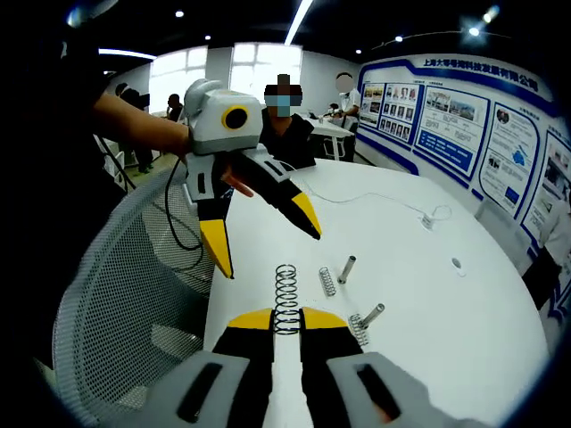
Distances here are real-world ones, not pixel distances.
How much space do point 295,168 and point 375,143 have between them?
353.0 centimetres

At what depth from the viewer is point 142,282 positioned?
19.1 cm

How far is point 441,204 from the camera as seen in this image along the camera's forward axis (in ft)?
2.182

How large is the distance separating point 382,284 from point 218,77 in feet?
16.490

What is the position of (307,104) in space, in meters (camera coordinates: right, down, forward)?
(0.450, -2.831, 3.947)

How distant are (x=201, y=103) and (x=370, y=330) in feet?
1.181

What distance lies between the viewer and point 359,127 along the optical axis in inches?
157.53

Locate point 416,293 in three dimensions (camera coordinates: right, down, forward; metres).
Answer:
(0.247, 0.142, 0.284)

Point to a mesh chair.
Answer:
[134,285]

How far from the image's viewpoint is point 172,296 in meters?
0.239

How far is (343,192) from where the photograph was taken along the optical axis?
59.5 cm

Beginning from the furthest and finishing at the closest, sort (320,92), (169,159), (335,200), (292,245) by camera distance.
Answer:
1. (320,92)
2. (169,159)
3. (335,200)
4. (292,245)

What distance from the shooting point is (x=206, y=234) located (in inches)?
5.40

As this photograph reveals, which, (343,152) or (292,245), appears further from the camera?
(343,152)

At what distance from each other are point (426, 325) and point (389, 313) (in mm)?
84

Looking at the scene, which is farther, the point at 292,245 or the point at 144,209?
the point at 292,245

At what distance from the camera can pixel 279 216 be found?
44.3cm

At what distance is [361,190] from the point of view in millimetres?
627
